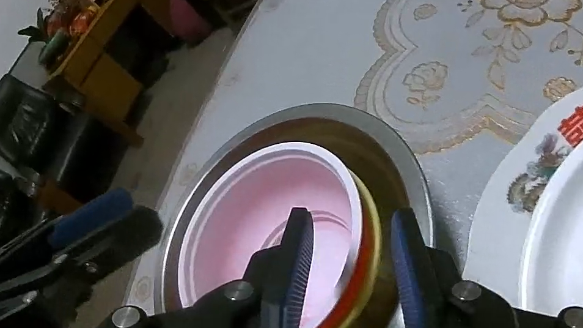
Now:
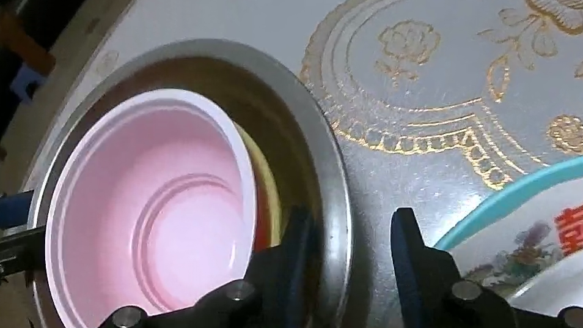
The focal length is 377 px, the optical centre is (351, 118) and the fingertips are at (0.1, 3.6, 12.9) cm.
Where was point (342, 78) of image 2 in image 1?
[387, 119]
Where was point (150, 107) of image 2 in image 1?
[259, 162]
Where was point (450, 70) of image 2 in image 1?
[461, 85]
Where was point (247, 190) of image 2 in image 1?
[354, 205]
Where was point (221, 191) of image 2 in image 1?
[325, 223]
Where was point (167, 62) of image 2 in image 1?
[261, 132]
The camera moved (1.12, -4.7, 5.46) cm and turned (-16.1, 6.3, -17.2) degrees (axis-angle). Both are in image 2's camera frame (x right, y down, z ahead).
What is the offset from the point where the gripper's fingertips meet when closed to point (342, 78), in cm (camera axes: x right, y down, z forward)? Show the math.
Same point in image 1: (387, 119)
Lens distortion: small
Corrected for the turn = (387, 119) rotated by (16.1, -6.3, 17.2) degrees = (361, 17)
Parallax in y = 17 - 78 = -61 px
Pixels from centre = 17 - 118 = -101 px
Depth = (focal length * move down - pixels from centre * move ahead) / parallax = (377 * (-4.7) - (-101) * 5.46) / (-61) = (-1771.9 - (-551.46)) / (-61) = -1220.44 / (-61) = 20.0 cm
Right of the camera = (x - centre x) * depth / focal length = (342 - 351) * 20.0 / 377 = -0.5 cm
Down from the camera = (y - centre y) * depth / focal length = (78 - 118) * 20.0 / 377 = -2.1 cm
From the fingertips = (right, down, depth) - fingertips = (-0.5, -2.1, 20.0) - (0.1, 3.6, 12.9) = (-0.6, -5.7, 7.1) cm
Is that point where the fingertips would close? no
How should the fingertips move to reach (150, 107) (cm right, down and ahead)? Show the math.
Same point in image 1: (259, 162)
Lens distortion: large, but it has little effect on this depth
Corrected for the turn = (259, 162) rotated by (16.1, -6.3, 17.2) degrees = (219, 19)
Parallax in y = 19 - 107 = -88 px
Pixels from centre = 19 - 118 = -99 px
Depth = (focal length * move down - pixels from centre * move ahead) / parallax = (377 * (-4.7) - (-99) * 5.46) / (-88) = (-1771.9 - (-540.54)) / (-88) = -1231.36 / (-88) = 14.0 cm
Right of the camera ~ -8.3 cm
Down from the camera ~ -0.5 cm
From the fingertips = (right, down, depth) - fingertips = (-8.3, -0.5, 14.0) - (0.1, 3.6, 12.9) = (-8.4, -4.1, 1.1) cm
Is that point where the fingertips would close? no
